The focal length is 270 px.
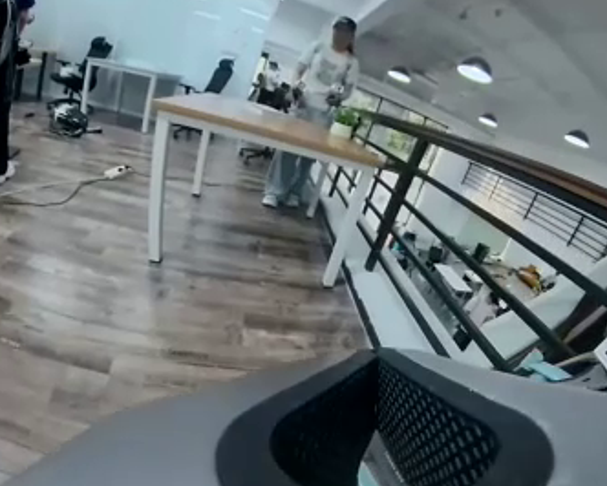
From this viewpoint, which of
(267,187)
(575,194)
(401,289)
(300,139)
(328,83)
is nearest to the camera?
(575,194)

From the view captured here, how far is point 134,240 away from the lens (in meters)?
1.481

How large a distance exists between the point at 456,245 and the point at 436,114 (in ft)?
24.501

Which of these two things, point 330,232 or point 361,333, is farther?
point 330,232

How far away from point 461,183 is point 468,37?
4503 millimetres

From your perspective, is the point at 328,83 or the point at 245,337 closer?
the point at 245,337

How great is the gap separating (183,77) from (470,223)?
8.203m

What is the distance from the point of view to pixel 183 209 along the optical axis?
75.79 inches

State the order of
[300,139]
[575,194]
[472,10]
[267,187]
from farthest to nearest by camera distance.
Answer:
[472,10], [267,187], [300,139], [575,194]

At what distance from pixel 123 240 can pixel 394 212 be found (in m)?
1.485

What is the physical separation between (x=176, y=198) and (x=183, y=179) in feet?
1.251

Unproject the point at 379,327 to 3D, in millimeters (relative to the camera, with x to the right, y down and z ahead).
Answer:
(344, 410, 1262)

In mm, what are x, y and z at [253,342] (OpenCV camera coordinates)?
(-211, 404, 1139)

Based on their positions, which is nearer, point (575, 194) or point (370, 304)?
point (575, 194)

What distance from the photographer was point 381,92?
6.568 meters

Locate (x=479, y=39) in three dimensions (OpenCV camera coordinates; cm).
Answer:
(306.3, -377.7, 355.4)

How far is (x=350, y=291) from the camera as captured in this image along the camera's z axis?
1594mm

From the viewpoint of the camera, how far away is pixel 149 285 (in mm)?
1246

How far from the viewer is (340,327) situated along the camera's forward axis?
1.319 m

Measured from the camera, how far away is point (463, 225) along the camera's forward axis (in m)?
7.548

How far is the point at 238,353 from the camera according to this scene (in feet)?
3.528

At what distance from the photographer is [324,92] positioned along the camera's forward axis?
2071 millimetres

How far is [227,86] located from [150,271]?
3491mm
